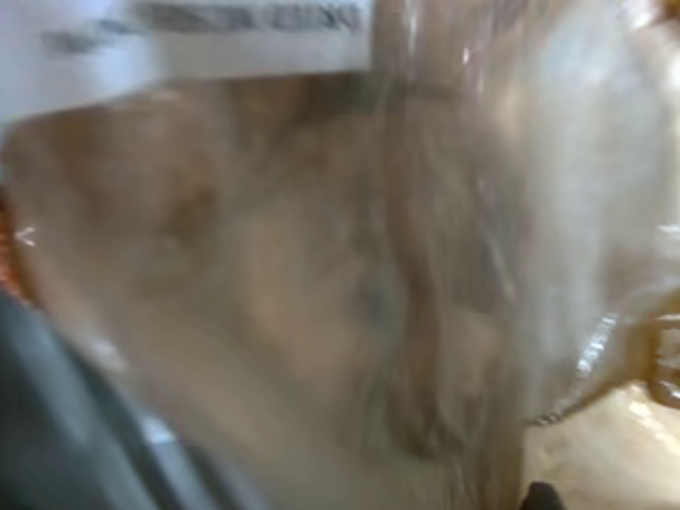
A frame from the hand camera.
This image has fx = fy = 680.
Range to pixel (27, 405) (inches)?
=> 5.4 inches.
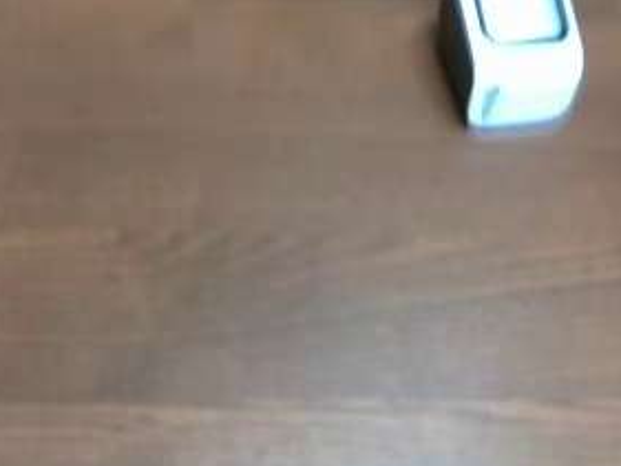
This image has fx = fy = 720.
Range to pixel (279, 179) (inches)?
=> 20.6 inches.
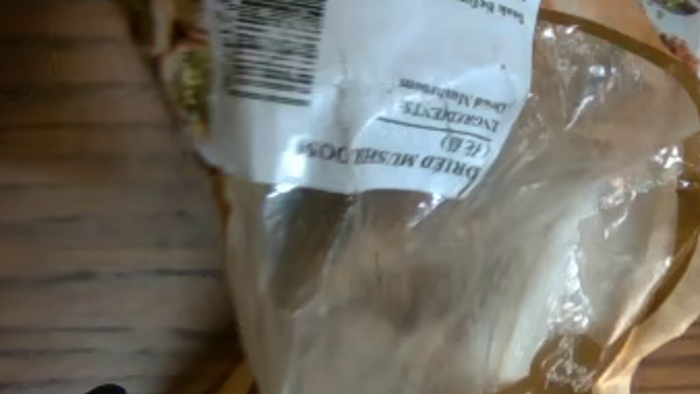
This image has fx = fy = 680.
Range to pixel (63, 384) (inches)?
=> 5.6 inches.
